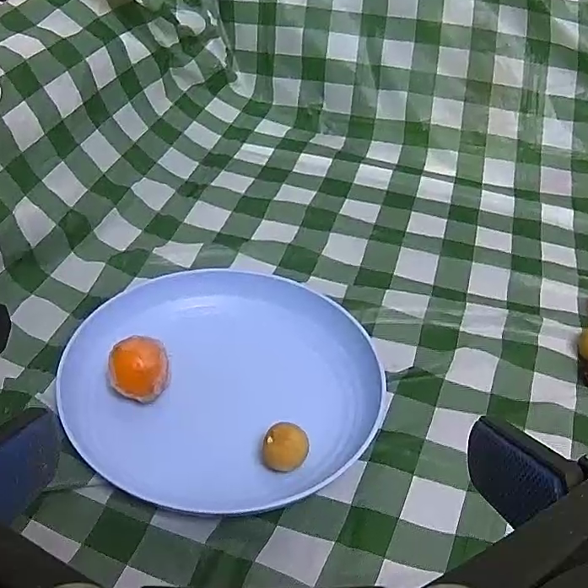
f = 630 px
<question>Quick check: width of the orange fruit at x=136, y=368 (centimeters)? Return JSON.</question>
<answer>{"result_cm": 3.7}</answer>
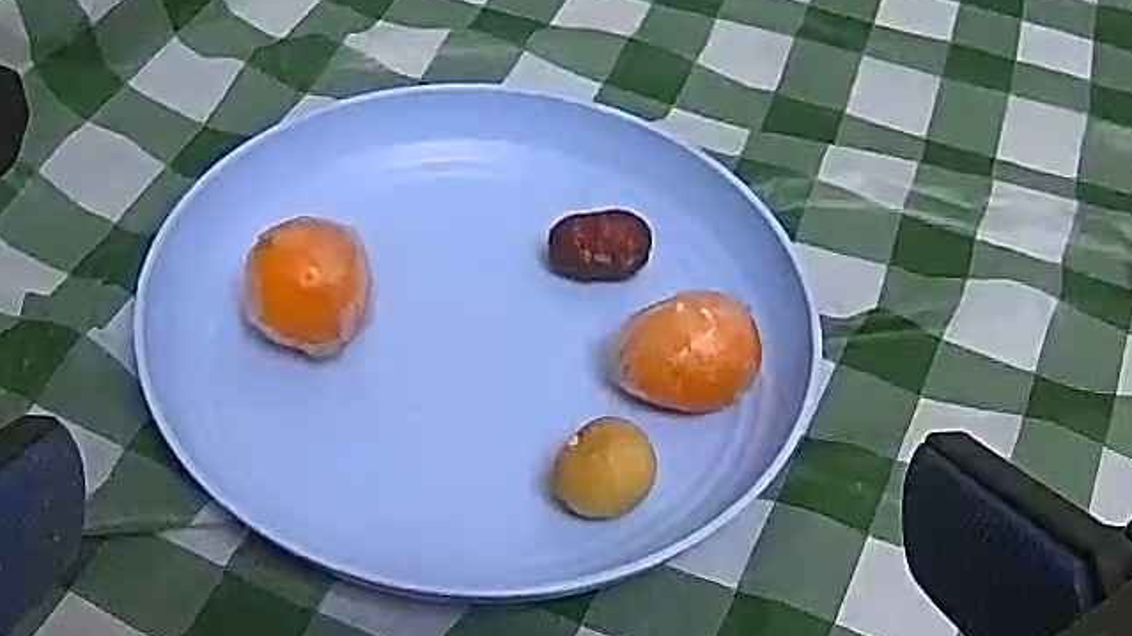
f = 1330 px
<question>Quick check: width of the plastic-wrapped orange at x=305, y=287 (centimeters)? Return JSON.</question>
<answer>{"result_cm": 3.6}</answer>
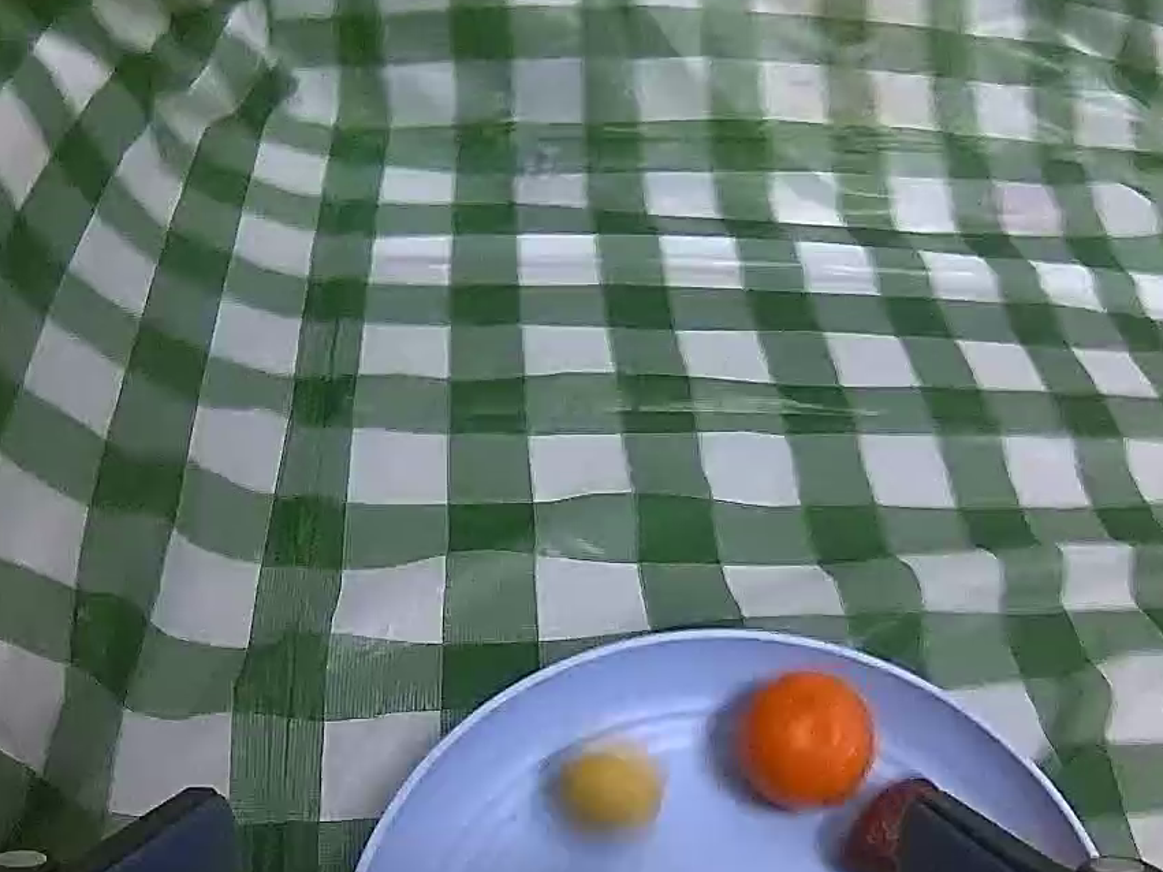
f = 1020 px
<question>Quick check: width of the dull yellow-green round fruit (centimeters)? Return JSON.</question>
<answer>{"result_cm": 2.8}</answer>
